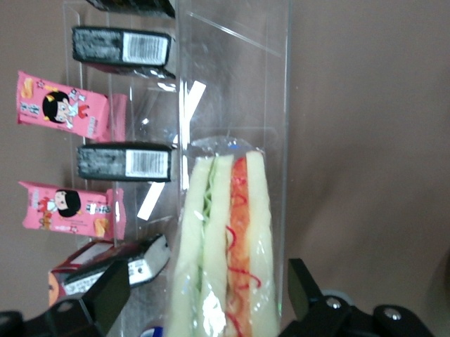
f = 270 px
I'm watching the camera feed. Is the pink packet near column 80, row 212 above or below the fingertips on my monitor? above
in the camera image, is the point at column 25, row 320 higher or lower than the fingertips lower
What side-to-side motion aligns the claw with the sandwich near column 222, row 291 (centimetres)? 0.7 cm to the right
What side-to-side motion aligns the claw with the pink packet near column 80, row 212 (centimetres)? 15.3 cm to the left
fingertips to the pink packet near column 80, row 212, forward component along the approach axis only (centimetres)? ~13.9 cm
